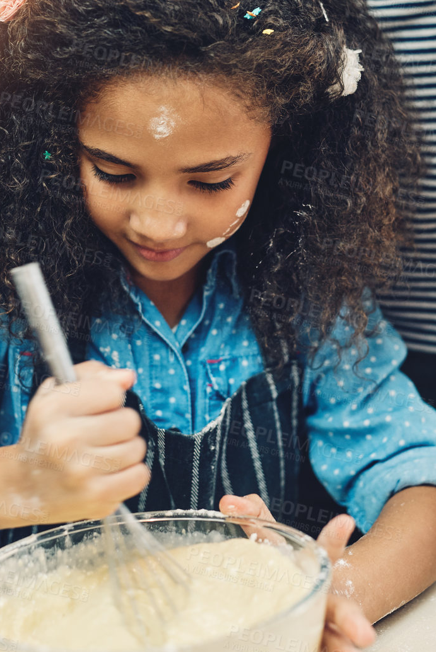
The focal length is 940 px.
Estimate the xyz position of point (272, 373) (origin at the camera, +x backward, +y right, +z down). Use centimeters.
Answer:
(-109, 6, 5)

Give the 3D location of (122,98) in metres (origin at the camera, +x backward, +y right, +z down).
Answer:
(-0.84, -0.09, -0.21)

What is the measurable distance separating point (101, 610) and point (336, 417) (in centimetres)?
44

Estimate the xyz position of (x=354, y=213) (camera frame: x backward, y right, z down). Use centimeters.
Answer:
(-105, 15, -13)

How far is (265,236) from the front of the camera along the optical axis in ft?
3.51

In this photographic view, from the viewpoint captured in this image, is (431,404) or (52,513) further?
(431,404)

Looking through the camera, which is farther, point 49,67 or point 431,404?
point 431,404

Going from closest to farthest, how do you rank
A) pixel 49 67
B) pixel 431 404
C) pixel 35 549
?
1. pixel 35 549
2. pixel 49 67
3. pixel 431 404

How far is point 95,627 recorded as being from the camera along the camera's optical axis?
0.69 meters

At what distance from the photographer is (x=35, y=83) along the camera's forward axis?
91 centimetres

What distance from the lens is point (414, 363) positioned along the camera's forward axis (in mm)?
1323

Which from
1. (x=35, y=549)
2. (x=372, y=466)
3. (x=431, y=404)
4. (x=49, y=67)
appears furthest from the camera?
(x=431, y=404)

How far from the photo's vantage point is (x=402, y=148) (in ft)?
3.57

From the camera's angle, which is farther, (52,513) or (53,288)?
(53,288)

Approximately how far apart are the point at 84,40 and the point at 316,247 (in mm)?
357

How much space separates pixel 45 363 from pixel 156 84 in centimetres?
35

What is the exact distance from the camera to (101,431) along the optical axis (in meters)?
0.69

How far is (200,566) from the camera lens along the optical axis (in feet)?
2.47

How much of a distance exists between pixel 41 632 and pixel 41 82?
51 cm

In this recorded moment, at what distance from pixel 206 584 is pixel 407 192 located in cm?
61

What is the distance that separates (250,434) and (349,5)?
496mm

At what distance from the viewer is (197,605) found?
0.71m

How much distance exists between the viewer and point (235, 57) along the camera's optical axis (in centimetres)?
85
